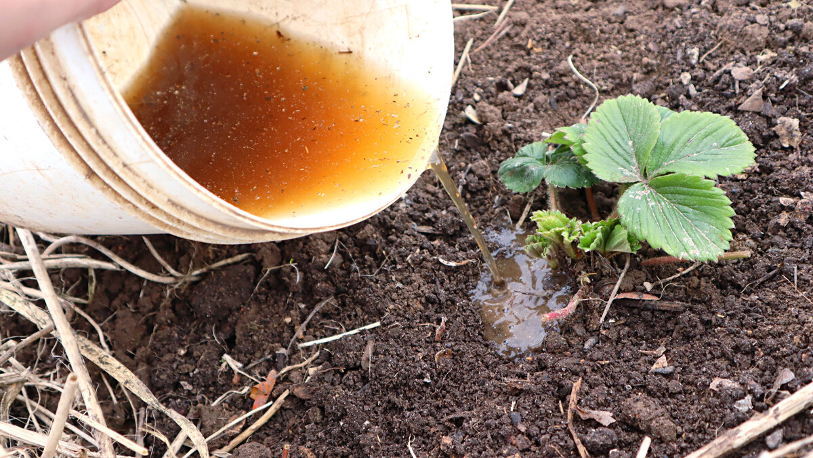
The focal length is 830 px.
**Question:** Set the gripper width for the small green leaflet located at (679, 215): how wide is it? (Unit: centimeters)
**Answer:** 4.5

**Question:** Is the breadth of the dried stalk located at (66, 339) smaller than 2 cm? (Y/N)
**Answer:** Y

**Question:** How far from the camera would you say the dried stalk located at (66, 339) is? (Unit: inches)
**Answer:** 19.6

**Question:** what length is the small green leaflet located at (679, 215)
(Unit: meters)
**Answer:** 0.064

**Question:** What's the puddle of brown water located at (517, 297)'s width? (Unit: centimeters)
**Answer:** 6.0

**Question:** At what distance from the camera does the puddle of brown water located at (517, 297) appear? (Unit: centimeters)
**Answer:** 52.3

